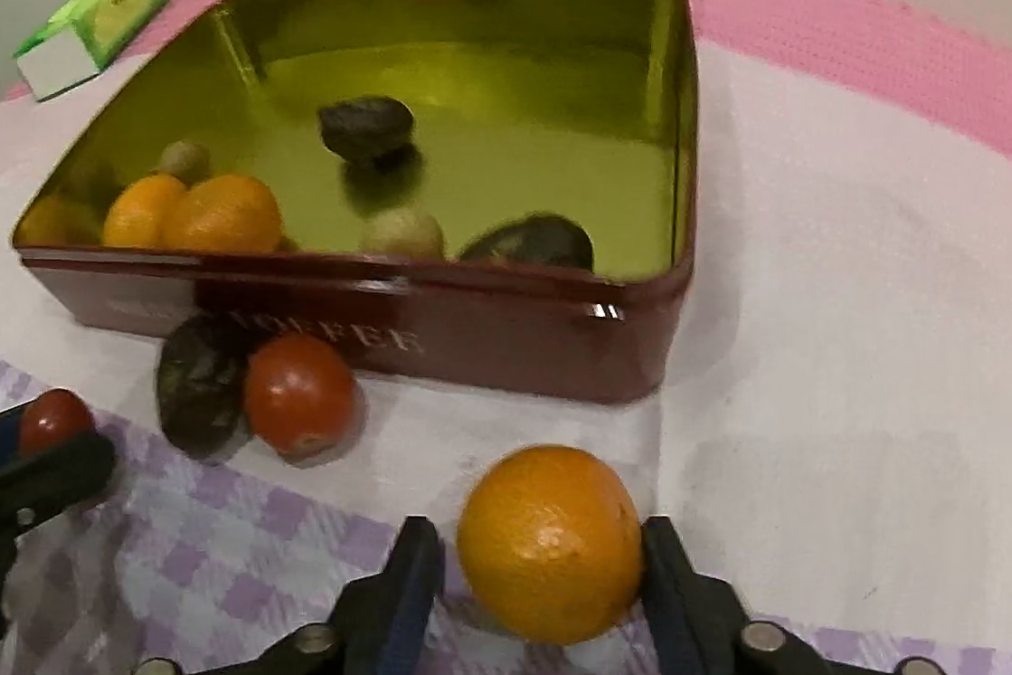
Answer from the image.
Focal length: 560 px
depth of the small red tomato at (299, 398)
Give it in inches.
5.1 inches
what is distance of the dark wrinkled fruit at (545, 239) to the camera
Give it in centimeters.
13.6 centimeters
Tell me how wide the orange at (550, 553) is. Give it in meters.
0.037 meters
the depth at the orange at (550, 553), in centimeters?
9.9 centimeters
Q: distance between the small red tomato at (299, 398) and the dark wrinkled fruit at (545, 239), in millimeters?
73 millimeters
